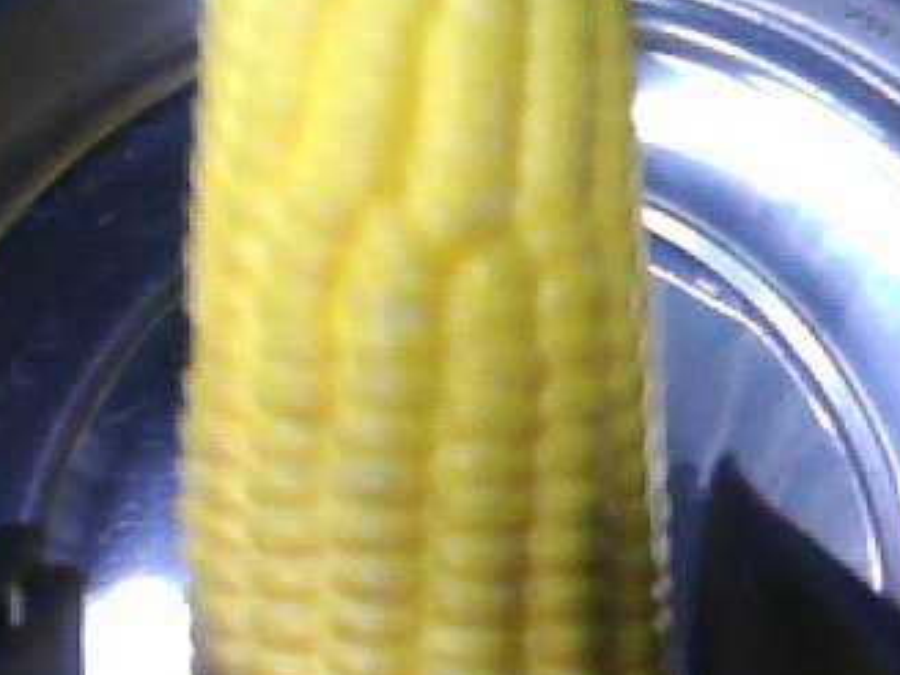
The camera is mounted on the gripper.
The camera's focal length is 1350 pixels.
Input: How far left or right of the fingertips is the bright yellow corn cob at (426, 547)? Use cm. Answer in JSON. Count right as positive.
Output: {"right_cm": 0.3}
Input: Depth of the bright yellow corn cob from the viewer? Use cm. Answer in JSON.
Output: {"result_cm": 10.3}
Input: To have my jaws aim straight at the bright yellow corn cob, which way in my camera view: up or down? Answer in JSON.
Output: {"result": "up"}
